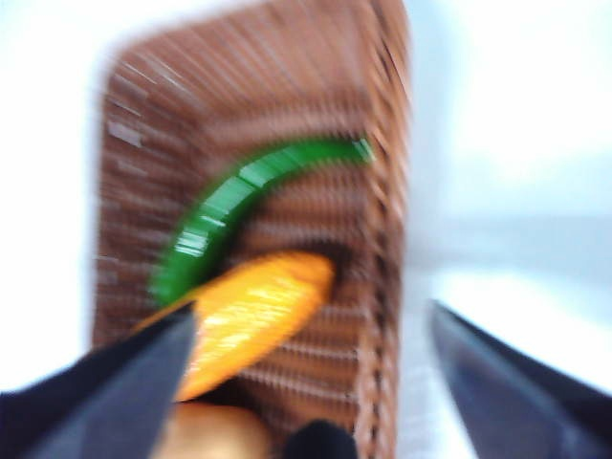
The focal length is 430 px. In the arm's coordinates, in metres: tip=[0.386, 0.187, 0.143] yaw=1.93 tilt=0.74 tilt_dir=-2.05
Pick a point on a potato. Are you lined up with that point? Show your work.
Potato: at (215, 433)
Going straight down, the gripper lands at: (317, 331)
Error right in the picture ≈ 0.024 m, after correcting for the viewing angle (in raw pixels, the point is left of the landing spot)
Error up in the picture ≈ -0.006 m
Picture right, in the arm's axes = (cos(yaw), sin(yaw)) = (cos(1.93), sin(1.93)) = (-0.352, 0.936)
Picture up, in the arm's axes = (-sin(yaw), cos(yaw)) = (-0.936, -0.352)
Move = error right · picture right + error up · picture up = 0.024 · (-0.352, 0.936) + (-0.006) · (-0.936, -0.352) = (-0.003, 0.025) m
Goal = tip + move = (0.386, 0.187) + (-0.003, 0.025) = (0.383, 0.212) m
Length of the move = √((-0.003)² + 0.025²) = 0.025 m
Lined up (within 0.02 m)? 0.025 ≥ 0.02, so no
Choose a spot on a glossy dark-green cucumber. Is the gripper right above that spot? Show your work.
Glossy dark-green cucumber: at (240, 205)
Going straight down, the gripper lands at: (317, 331)
Error right in the picture ≈ -0.088 m
Error up in the picture ≈ 0.059 m
Picture right, in the arm's axes = (cos(yaw), sin(yaw)) = (cos(1.93), sin(1.93)) = (-0.352, 0.936)
Picture up, in the arm's axes = (-sin(yaw), cos(yaw)) = (-0.936, -0.352)
Move = error right · picture right + error up · picture up = -0.088 · (-0.352, 0.936) + 0.059 · (-0.936, -0.352) = (-0.024, -0.103) m
Goal = tip + move = (0.386, 0.187) + (-0.024, -0.103) = (0.362, 0.084) m
Length of the move = √((-0.024)² + (-0.103)²) = 0.106 m
Lined up (within 0.02 m)? 0.106 ≥ 0.02, so no
